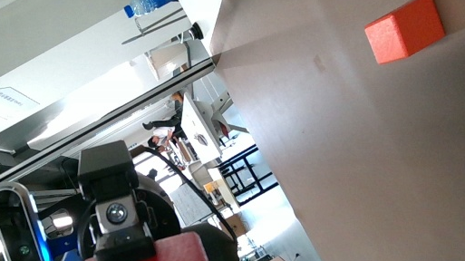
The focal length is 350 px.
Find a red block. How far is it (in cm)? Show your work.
Location: (411, 28)
Opposite edges: (395, 10), (415, 51)
Apparent size = √((415 − 395)² + (51 − 10)²) = 46 px
Actual size ≈ 4.8 cm
Distance from the camera = focal length × actual size / apparent size = 350 × 4.8 / 46 = 36.5 cm
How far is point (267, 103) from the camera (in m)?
0.984
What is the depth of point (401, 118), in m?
0.501
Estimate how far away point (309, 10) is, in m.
0.575
